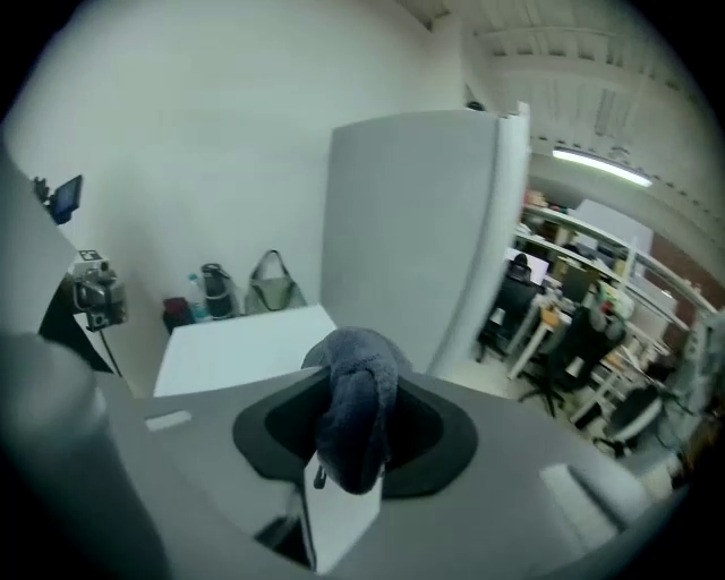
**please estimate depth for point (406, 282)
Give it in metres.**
0.445 metres

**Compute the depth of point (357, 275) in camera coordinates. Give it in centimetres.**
55.8 centimetres

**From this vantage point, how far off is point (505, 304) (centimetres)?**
142.1 centimetres

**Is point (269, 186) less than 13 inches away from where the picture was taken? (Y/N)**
N

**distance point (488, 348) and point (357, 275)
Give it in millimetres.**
2051 millimetres

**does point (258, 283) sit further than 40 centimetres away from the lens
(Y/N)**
Y

